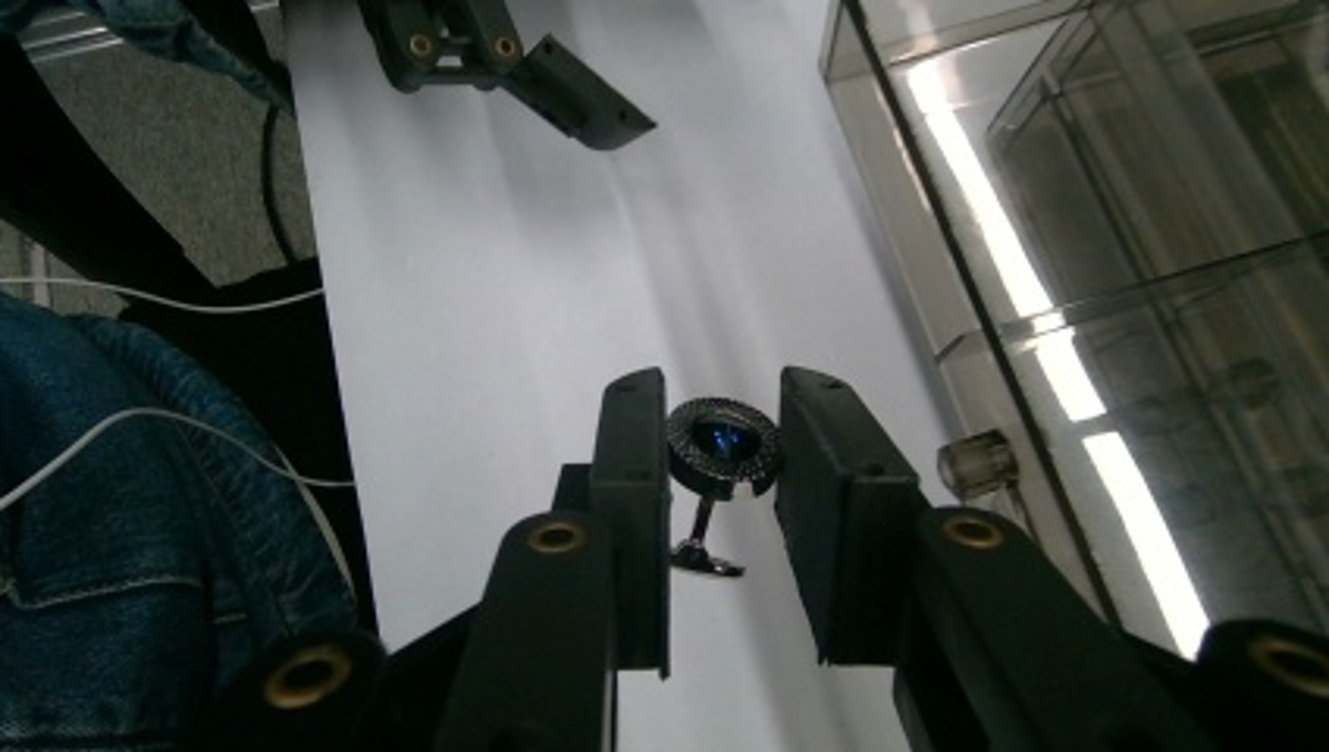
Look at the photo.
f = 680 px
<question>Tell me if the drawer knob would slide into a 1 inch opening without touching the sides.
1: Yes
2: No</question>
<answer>1</answer>
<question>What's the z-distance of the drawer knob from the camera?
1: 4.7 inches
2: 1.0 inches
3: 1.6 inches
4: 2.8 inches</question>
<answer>1</answer>
